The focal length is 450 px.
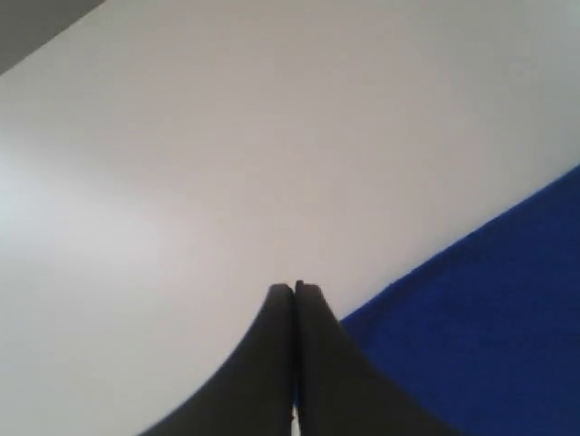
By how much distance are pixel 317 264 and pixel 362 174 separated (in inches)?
2.28

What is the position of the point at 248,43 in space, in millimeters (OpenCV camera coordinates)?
(-29, -123, 312)

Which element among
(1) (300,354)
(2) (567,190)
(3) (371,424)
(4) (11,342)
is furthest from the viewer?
(4) (11,342)

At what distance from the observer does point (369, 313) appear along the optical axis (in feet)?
0.776

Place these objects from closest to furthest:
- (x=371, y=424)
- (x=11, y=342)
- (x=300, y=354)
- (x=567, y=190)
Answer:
(x=371, y=424)
(x=300, y=354)
(x=567, y=190)
(x=11, y=342)

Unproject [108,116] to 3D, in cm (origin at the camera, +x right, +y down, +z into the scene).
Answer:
(-13.6, -7.6, 33.5)

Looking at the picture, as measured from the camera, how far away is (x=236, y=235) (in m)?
0.276

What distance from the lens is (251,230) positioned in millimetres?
274

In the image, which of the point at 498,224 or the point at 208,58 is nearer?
the point at 498,224

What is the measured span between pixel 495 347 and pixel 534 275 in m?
0.039

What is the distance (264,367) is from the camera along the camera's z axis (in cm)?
7.9

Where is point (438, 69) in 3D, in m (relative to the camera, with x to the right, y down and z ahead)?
(0.087, -0.087, 0.263)

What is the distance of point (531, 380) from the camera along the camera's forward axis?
20.9cm

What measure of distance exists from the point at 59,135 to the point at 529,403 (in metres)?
0.348

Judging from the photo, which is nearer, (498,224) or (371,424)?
(371,424)

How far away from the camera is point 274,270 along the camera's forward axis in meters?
0.263

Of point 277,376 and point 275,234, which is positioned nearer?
point 277,376

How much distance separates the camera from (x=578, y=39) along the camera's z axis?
0.791 feet

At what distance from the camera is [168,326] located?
0.275m

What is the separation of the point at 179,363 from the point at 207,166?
122mm

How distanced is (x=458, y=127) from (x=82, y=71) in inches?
11.36

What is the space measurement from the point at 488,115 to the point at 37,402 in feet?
1.052

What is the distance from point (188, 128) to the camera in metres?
0.309
